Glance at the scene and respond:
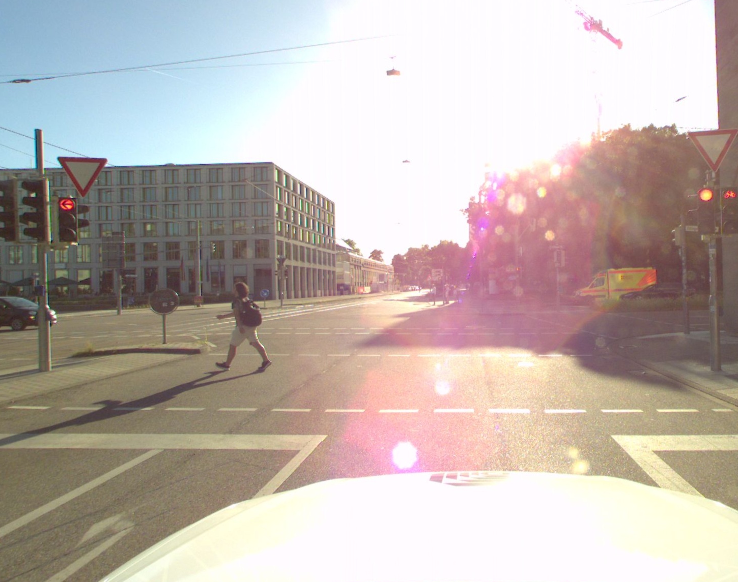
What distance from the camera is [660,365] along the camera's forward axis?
867cm

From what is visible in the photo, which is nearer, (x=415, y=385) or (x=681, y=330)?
(x=415, y=385)

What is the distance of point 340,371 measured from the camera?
930 centimetres

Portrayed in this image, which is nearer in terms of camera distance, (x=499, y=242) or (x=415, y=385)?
(x=415, y=385)

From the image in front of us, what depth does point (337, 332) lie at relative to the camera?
57.2 feet

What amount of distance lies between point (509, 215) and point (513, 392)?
134ft

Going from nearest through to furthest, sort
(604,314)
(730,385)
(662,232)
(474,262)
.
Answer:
(730,385) → (604,314) → (662,232) → (474,262)

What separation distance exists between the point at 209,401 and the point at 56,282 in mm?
94611

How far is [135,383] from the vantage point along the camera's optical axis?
9.01m

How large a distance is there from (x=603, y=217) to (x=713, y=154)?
113ft

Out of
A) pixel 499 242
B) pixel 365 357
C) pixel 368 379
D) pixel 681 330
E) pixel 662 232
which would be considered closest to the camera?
pixel 368 379

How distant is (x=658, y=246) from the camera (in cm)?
3851

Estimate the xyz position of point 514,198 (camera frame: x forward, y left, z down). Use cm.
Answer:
(4494, -1396, -868)

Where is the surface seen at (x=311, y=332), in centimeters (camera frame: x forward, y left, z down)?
(1788, 179, 141)

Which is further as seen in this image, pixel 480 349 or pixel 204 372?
pixel 480 349

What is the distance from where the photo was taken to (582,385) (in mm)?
7215

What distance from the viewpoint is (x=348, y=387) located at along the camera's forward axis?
7.91m

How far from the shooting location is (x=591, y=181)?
4090 centimetres

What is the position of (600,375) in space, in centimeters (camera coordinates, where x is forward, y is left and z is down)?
(797, -403, 146)

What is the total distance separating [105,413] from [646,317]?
1929 centimetres

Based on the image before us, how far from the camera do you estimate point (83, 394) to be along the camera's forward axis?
8.23 metres

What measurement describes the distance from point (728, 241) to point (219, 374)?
13.3 meters

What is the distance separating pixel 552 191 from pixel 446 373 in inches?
1493
